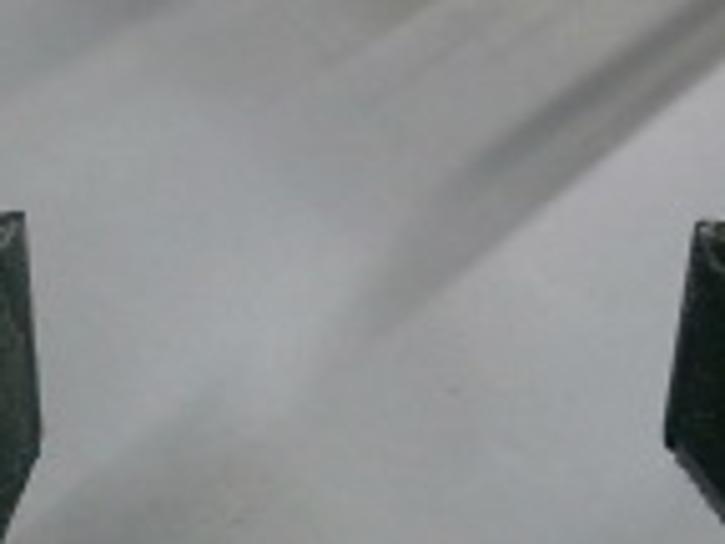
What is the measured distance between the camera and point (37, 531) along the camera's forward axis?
0.125 metres

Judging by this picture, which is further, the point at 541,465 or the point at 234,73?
the point at 234,73

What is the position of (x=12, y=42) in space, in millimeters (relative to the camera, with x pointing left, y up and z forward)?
(53, 34, 163)

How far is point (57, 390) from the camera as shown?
0.135 m

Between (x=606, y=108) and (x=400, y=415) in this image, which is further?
(x=606, y=108)

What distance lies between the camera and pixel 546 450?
145 millimetres

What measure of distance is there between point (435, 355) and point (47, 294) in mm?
52

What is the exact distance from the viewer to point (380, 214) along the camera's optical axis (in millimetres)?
160

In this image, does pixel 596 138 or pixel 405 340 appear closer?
pixel 405 340

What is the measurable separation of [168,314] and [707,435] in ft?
0.236

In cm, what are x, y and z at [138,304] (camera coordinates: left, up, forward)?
(3.0, -0.4, 14.4)

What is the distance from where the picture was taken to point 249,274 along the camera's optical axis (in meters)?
0.150

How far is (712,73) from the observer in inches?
7.45

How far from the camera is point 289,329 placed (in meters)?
0.146

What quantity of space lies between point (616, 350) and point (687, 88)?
0.179 ft

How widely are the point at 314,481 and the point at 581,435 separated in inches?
1.46

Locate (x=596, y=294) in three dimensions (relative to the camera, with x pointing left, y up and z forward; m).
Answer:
(-0.033, -0.003, 0.160)

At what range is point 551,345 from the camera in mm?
154

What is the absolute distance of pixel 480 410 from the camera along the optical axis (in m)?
0.146

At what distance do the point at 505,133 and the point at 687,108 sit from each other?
3.3cm

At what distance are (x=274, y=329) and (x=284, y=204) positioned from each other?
0.021 m
